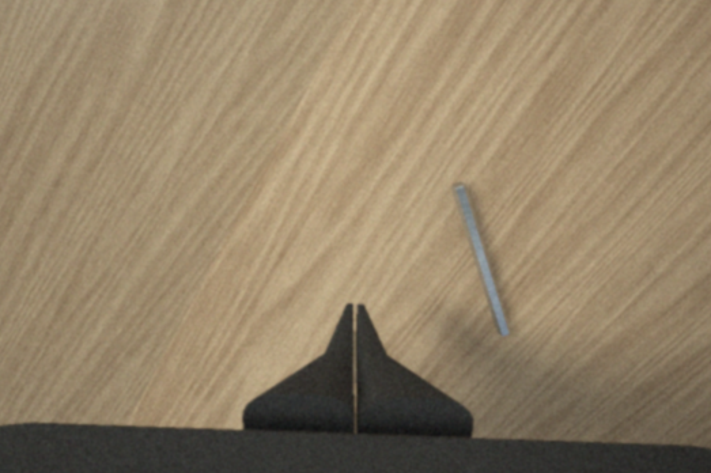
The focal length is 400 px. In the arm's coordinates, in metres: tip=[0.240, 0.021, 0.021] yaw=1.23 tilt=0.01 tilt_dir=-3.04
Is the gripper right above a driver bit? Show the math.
Driver bit: pixel (480, 257)
Going straight down, the gripper lands at: (354, 264)
Error right in the image ≈ 0.047 m
Error up in the image ≈ 0.008 m
Image right, in the arm's axes = (cos(yaw), sin(yaw)) = (cos(1.23), sin(1.23)) = (0.334, 0.942)
Image up, in the arm's axes = (-sin(yaw), cos(yaw)) = (-0.942, 0.334)
Move = error right * image right + error up * image up = 0.047 * (0.334, 0.942) + 0.008 * (-0.942, 0.334) = (0.008, 0.047) m
New position = tip + move = (0.240, 0.021) + (0.008, 0.047) = (0.248, 0.068) m
Length of the move = sqrt(0.008^2 + 0.047^2) = 0.048 m
Lined up (within 0.02 m)? 0.048 >= 0.02, so no
